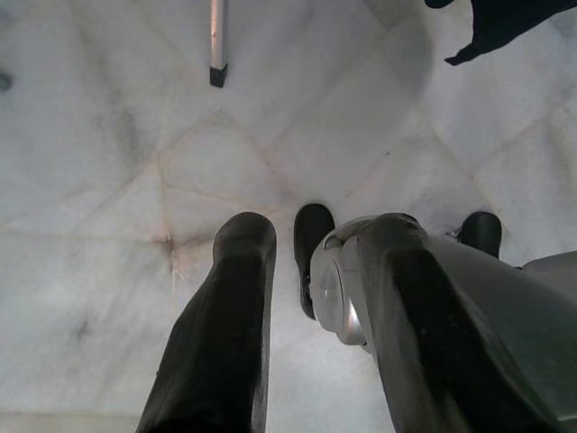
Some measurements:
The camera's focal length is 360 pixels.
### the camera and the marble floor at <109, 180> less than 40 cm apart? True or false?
False

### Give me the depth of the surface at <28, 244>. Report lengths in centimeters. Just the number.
59.3

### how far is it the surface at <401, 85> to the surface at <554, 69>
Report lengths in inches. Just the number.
10.3

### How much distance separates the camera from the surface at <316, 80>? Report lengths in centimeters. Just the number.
58.9

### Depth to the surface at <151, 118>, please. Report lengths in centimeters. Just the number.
58.2

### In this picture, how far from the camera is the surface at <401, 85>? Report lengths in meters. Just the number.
0.597

